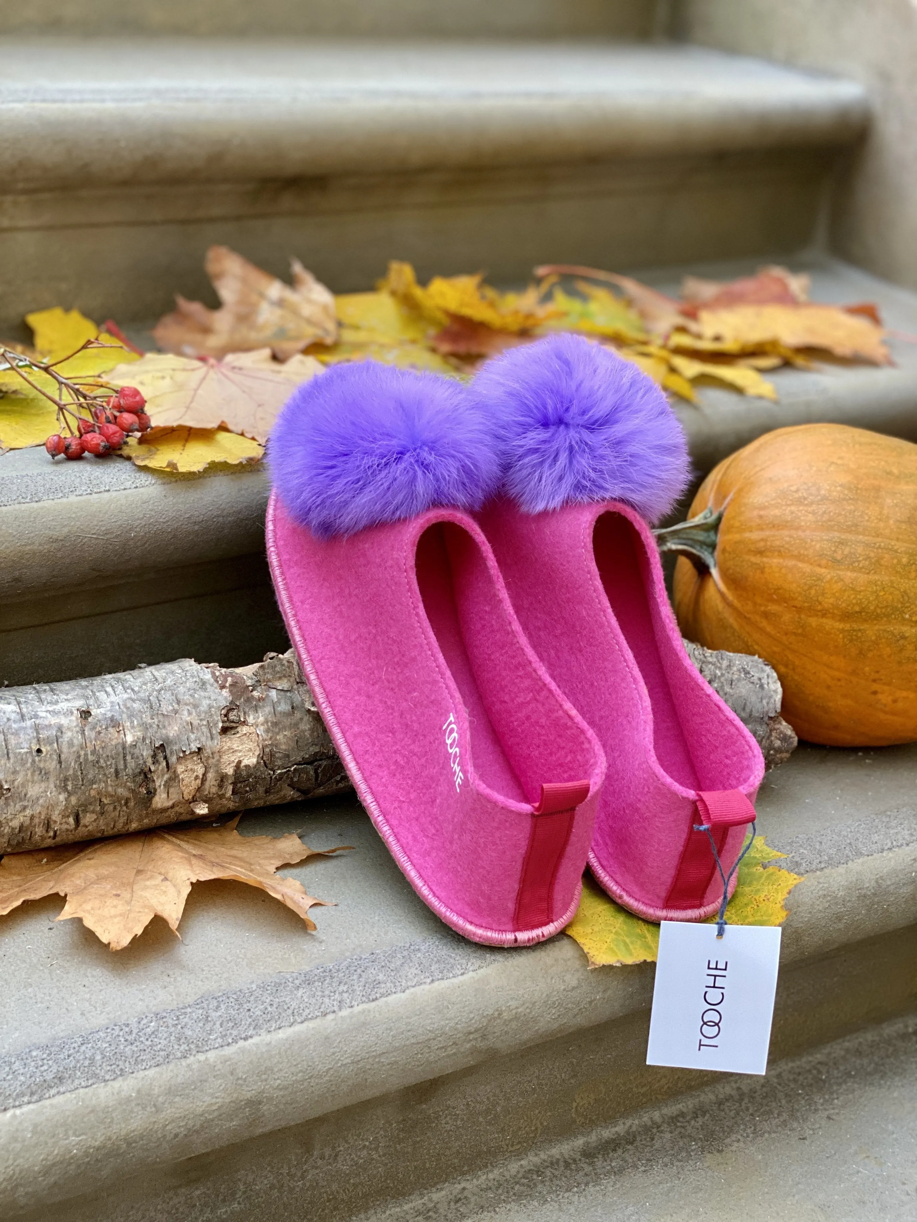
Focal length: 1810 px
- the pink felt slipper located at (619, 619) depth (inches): 28.7
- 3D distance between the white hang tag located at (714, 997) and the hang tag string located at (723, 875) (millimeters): 43
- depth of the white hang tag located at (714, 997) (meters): 0.640
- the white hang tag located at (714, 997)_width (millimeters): 43
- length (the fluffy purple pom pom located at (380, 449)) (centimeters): 8.6
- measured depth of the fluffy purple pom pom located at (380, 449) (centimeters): 67.4
